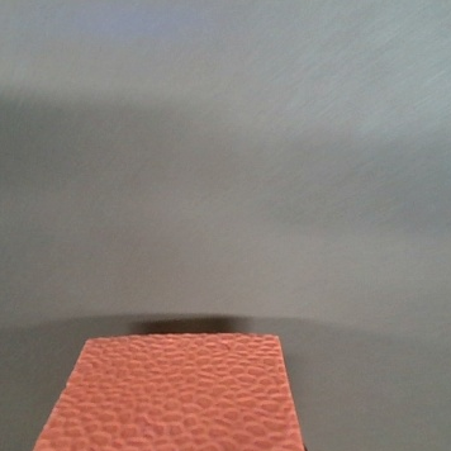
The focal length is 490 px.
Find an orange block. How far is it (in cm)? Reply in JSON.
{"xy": [169, 445], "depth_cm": 10.2}
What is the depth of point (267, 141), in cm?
15.8
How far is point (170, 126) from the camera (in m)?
0.156
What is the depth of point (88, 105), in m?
0.154
